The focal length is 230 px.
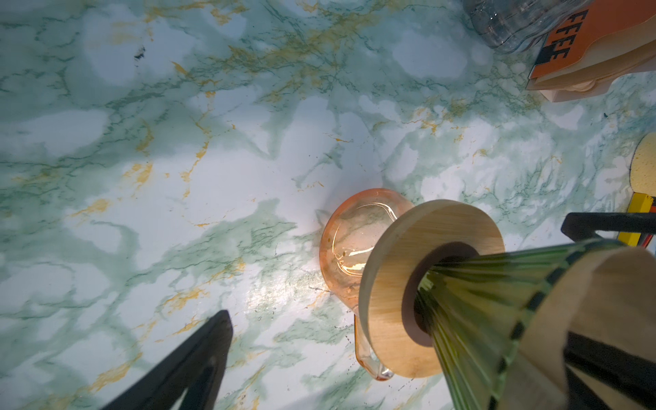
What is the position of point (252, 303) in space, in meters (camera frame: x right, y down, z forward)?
(-0.077, 0.091, 0.196)

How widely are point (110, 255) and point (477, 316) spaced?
22.0cm

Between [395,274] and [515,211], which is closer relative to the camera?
[395,274]

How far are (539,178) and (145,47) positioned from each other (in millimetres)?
420

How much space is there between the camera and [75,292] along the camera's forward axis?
6.05 inches

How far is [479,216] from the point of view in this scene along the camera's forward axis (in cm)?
13.3

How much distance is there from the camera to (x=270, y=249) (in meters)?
0.194

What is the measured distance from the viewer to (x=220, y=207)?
0.578 ft

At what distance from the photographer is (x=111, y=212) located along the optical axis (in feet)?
0.504

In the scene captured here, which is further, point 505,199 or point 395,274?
point 505,199

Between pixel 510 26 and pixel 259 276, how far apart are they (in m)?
0.300

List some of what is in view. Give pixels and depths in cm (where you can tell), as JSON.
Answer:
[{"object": "wooden collar", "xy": [390, 265], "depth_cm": 11.5}, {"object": "tan paper coffee filter", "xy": [585, 284]}, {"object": "dripper", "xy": [479, 301], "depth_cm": 8.4}]

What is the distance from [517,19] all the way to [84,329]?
40.1cm

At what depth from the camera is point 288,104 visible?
182mm

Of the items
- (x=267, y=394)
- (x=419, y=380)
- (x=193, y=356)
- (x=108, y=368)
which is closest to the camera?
(x=193, y=356)

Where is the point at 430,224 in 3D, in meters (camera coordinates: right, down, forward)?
(0.046, 0.017, 0.120)

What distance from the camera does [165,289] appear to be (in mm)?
171

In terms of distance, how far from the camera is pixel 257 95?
17.3 centimetres
